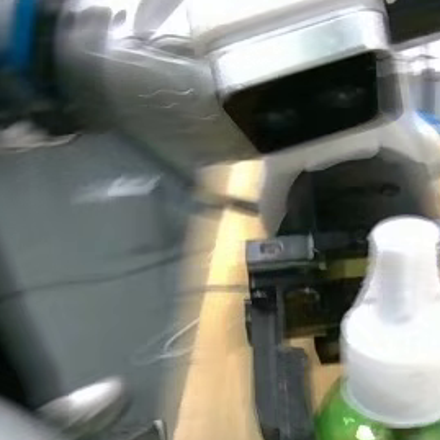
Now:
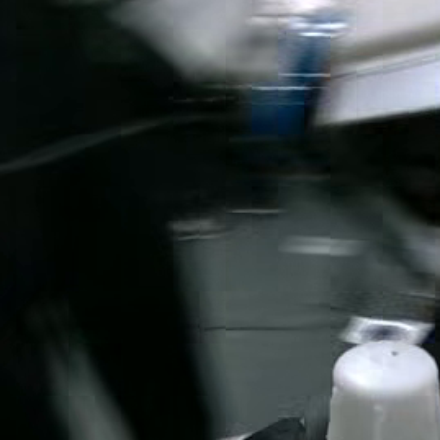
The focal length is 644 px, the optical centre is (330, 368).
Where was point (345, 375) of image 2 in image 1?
moved
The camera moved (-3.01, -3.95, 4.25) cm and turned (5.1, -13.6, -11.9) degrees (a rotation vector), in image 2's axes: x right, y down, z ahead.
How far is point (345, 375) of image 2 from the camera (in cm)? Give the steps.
Same point in image 1: it moved, so can't triangulate
Estimated depth ≈ 8.4 cm
